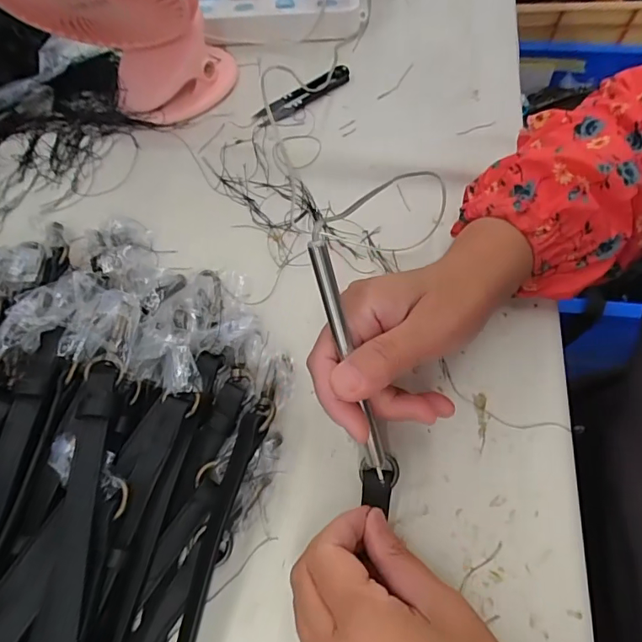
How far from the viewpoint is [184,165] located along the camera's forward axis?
1.271ft

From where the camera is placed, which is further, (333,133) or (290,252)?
(333,133)

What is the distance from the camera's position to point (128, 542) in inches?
9.80

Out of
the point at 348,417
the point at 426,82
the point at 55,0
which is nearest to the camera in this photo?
the point at 348,417

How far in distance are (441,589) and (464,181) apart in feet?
0.958

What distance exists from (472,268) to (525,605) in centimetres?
18.3

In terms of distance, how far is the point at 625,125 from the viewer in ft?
1.009

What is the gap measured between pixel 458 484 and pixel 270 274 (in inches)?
7.60

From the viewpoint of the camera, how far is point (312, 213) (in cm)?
37.3

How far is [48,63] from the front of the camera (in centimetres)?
42.7

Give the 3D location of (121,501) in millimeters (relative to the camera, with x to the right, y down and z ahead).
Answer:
(-104, 95, 245)

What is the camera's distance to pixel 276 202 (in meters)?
0.379

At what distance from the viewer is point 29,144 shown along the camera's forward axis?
39.8 centimetres

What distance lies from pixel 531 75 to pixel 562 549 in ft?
3.118

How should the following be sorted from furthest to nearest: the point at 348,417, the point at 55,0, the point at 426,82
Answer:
the point at 426,82, the point at 55,0, the point at 348,417

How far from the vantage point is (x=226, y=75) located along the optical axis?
43.1 centimetres

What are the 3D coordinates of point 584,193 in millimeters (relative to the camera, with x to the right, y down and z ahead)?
(155, -75, 276)

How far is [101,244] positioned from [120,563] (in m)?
0.215

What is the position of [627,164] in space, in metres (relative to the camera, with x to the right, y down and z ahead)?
(0.183, -0.093, 0.279)

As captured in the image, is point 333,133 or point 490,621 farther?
point 333,133

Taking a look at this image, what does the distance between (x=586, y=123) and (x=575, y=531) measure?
0.831ft

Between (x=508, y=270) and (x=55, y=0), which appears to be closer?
(x=508, y=270)

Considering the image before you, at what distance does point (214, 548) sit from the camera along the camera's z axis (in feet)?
0.876
